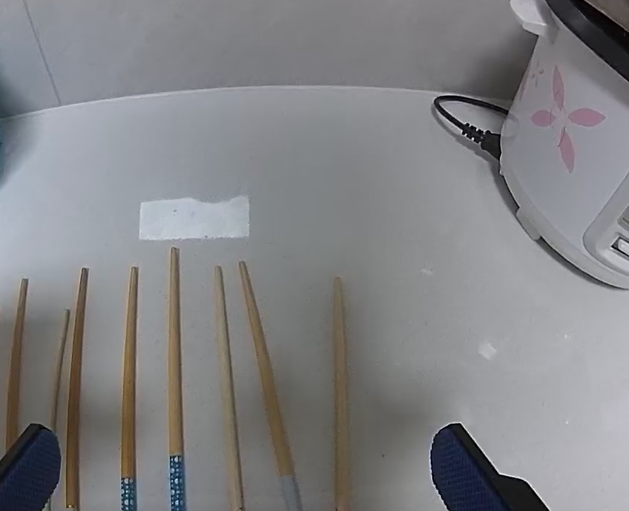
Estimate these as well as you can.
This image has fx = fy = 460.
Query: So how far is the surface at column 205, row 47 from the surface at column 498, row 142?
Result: approx 30.3 cm
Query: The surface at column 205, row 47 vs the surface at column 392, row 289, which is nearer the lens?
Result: It looks like the surface at column 392, row 289 is nearer.
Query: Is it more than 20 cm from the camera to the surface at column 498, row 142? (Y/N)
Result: Y
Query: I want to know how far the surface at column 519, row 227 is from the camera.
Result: The camera is 39.8 cm from the surface at column 519, row 227.
